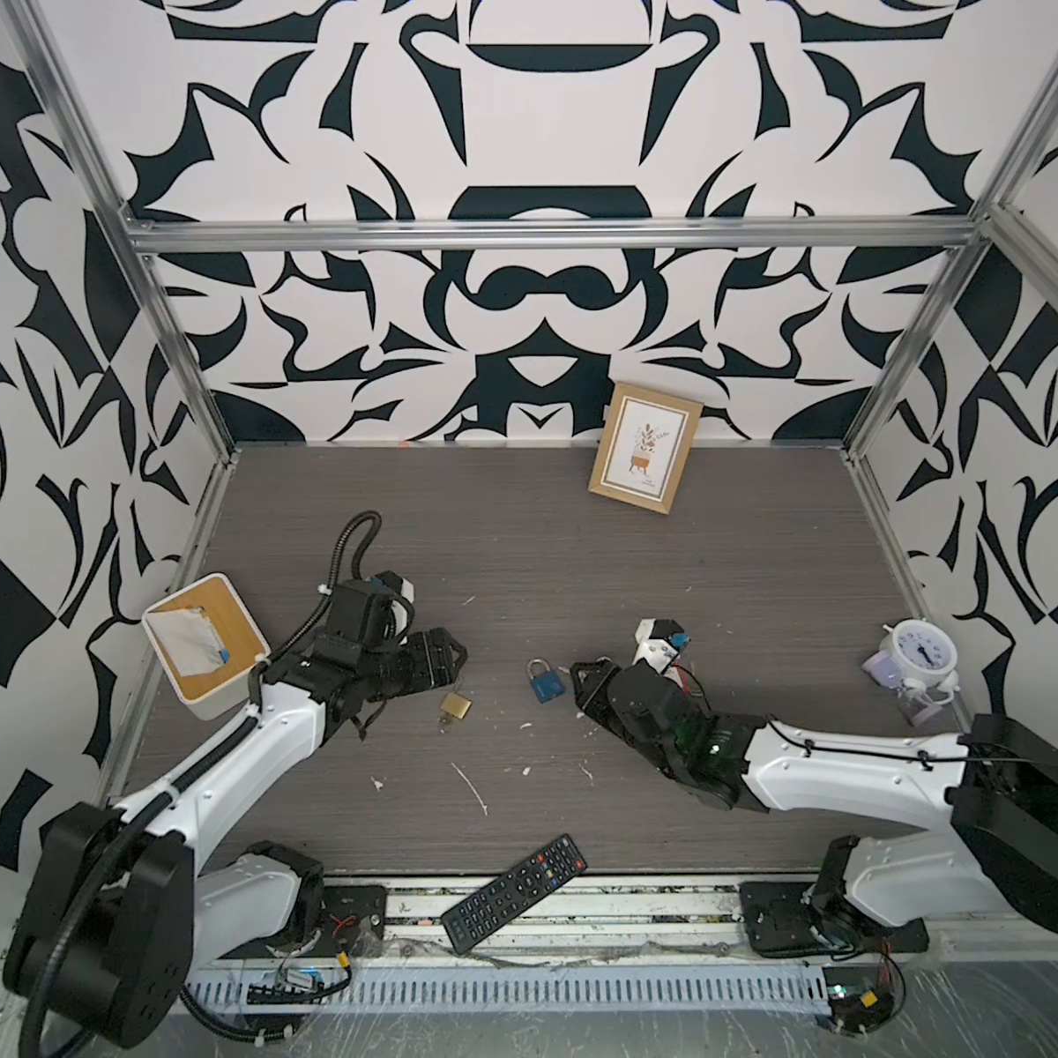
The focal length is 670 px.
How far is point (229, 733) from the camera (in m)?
0.527
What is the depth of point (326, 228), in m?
0.968
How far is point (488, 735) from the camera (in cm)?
89.9
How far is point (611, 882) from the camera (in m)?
0.792
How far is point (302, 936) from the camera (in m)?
0.670
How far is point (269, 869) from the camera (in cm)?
62.4
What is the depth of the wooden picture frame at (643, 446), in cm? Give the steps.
Actual span: about 18.7 cm
Opposite edges: (626, 500), (660, 393)
Span in the image = sqrt((660 - 626)^2 + (500 - 393)^2) = 112 px
Depth = focal length * actual span / span in the image = 670 * 18.7 / 112 = 111.9 cm
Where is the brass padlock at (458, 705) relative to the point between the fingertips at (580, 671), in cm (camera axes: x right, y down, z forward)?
-16.3, 6.1, 6.0
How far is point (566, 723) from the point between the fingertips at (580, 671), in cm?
9.5
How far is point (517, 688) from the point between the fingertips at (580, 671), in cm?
11.5
